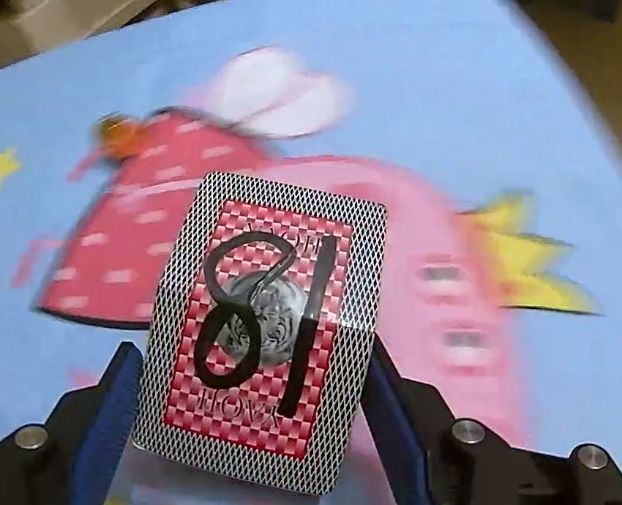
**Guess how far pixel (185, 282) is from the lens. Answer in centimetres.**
Approximately 11.0 cm.

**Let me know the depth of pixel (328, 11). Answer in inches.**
I'd say 10.4 in.

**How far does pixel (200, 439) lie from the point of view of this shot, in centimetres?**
Its depth is about 10.1 cm.

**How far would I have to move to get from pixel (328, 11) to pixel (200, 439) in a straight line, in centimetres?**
~26.5 cm

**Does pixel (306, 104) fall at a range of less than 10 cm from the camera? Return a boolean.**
False

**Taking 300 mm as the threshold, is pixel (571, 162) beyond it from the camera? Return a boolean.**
False

